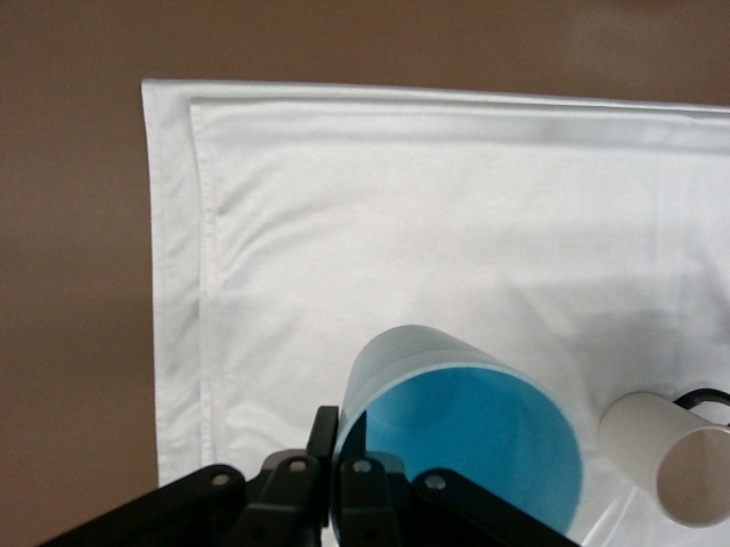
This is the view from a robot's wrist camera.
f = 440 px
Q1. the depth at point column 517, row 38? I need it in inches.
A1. 15.8 in from the camera.

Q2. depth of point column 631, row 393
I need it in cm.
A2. I'd say 45.2 cm.

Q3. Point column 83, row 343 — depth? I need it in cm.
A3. The camera is 40.3 cm from point column 83, row 343.

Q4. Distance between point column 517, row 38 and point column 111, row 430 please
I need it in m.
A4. It's about 0.526 m.

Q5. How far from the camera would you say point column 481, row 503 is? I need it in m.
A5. 0.102 m.

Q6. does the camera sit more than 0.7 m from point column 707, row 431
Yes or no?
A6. No

